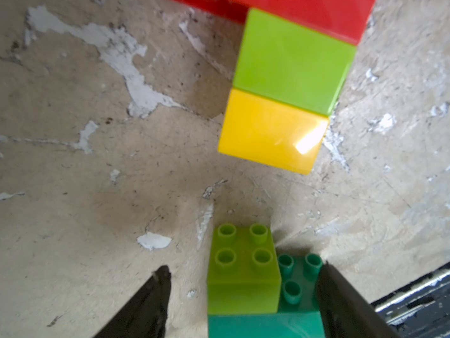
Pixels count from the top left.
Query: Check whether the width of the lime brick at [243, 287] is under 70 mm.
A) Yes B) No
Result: A
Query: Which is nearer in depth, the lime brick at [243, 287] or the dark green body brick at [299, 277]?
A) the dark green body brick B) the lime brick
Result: B
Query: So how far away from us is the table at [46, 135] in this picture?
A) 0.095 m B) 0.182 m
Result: A
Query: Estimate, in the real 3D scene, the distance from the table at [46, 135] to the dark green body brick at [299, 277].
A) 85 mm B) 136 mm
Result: B
